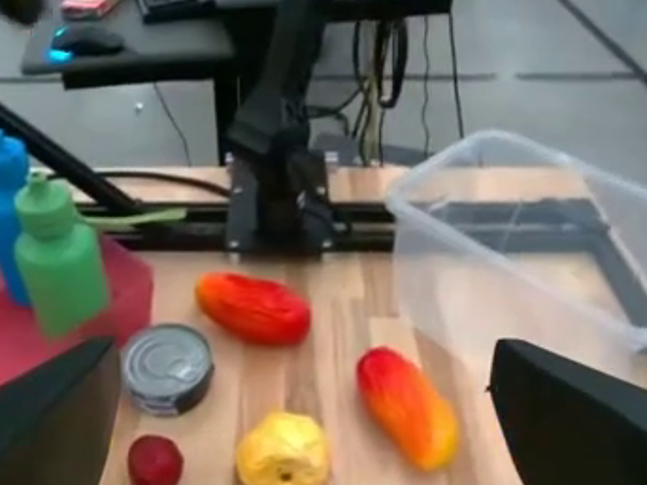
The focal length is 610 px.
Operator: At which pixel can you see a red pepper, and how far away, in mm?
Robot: (253, 308), 594 millimeters
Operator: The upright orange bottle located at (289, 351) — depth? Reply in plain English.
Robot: I don't see an upright orange bottle.
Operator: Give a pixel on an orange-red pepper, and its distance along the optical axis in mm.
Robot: (406, 404), 518 millimeters
